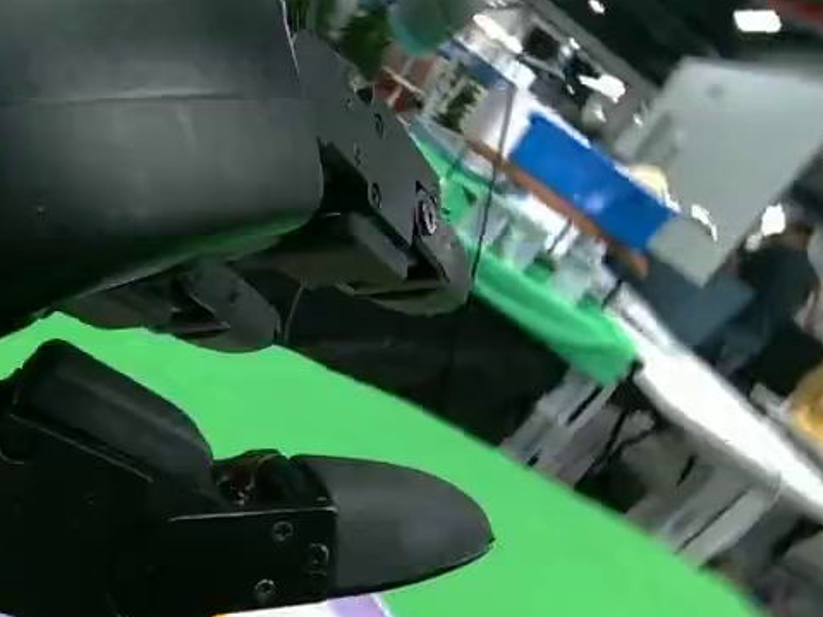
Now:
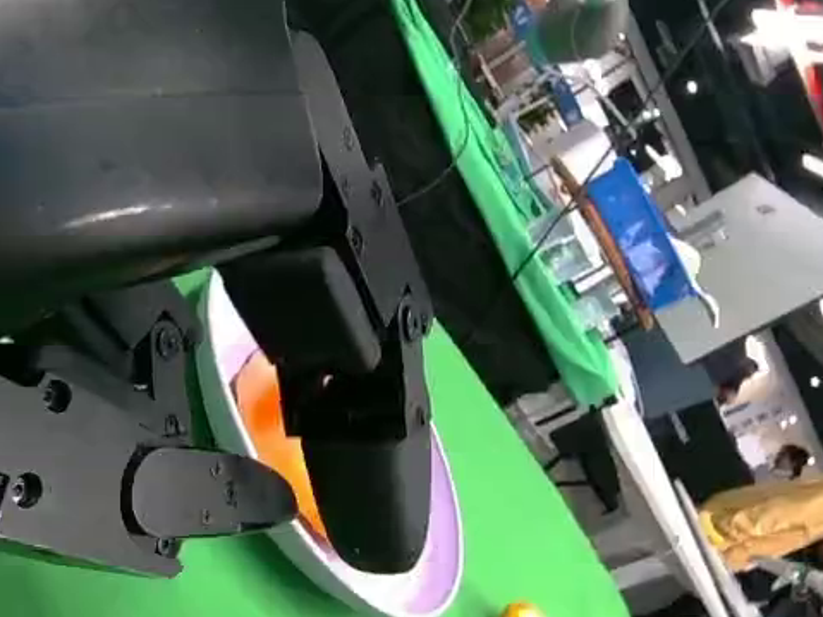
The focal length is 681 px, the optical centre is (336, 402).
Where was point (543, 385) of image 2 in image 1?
[557, 380]
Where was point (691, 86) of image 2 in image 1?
[595, 5]
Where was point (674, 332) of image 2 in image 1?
[675, 261]
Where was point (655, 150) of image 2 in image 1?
[590, 77]
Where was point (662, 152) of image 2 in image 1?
[597, 76]
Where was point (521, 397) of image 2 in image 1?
[540, 399]
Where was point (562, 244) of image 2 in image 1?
[508, 225]
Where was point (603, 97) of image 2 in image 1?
[519, 53]
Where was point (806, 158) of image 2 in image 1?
[739, 16]
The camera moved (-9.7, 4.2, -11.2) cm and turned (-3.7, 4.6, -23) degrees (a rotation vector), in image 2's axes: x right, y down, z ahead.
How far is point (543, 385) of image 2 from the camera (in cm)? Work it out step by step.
Match in image 1: (557, 380)
Lens distortion: small
With the camera's turn undone = (557, 380) rotated by (3.7, -4.6, 23) degrees = (499, 414)
Parallax in x = 499 - 543 = -44 px
Pixels from centre = 499 - 336 = 163 px
Depth = (focal length * move right - pixels from centre * move ahead) / parallax = (681 * (-9.7) - 163 * (-11.2)) / (-44) = (-6605.7 - (-1825.6)) / (-44) = -4780.1 / (-44) = 108.6 cm
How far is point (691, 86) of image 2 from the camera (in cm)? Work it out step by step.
Match in image 1: (595, 5)
Lens distortion: too large to triangulate
Estimated depth: about 546.3 cm
